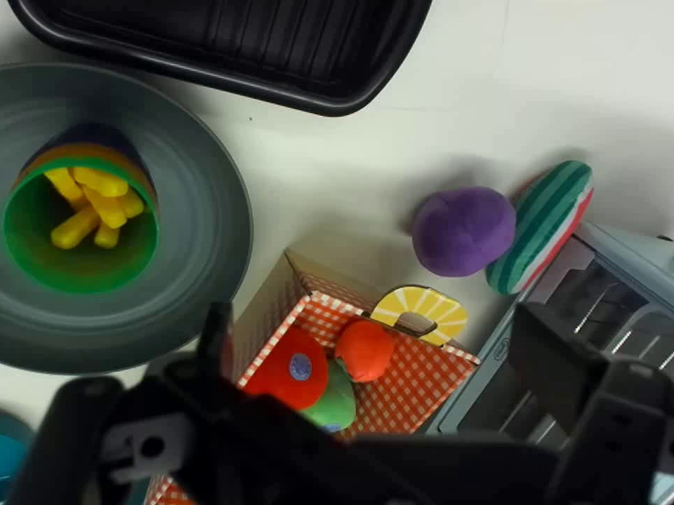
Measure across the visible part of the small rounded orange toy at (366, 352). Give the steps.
True size ≈ 5.1 cm
Edge pixels: (336, 342), (390, 360)
Size in pixels = √((390 - 336)² + (360 - 342)²) = 57 px
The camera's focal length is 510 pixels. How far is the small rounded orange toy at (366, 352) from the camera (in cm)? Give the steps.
Distance = focal length · true size / size in pixels = 510 · 5.1 / 57 = 45.6 cm
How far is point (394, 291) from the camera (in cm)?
35.5
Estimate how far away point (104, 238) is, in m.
0.307
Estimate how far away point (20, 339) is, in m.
0.417
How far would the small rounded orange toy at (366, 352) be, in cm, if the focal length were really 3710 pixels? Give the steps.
Distance = focal length · true size / size in pixels = 3710 · 5.1 / 57 = 331.9 cm
